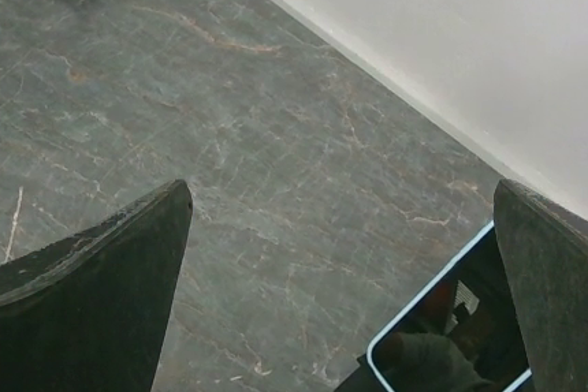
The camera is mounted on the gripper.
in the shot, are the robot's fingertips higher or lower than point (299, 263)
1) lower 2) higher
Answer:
2)
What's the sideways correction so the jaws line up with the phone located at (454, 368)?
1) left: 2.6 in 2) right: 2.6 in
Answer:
2)
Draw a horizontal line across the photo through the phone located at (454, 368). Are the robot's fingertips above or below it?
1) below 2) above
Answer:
2)
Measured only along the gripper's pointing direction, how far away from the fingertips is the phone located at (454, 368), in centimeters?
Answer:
1.4 cm
